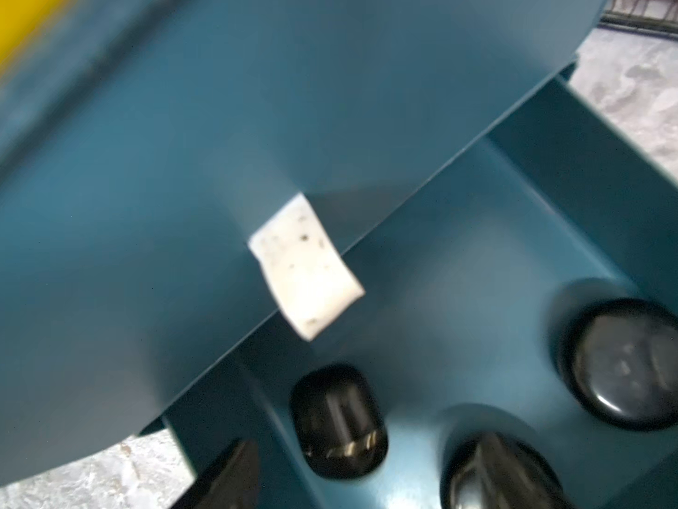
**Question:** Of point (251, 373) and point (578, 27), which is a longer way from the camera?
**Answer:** Point (251, 373).

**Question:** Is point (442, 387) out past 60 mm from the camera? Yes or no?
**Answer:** Yes.

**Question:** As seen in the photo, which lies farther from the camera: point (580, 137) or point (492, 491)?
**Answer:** Point (580, 137).

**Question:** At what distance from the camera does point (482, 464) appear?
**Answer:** 81 mm.

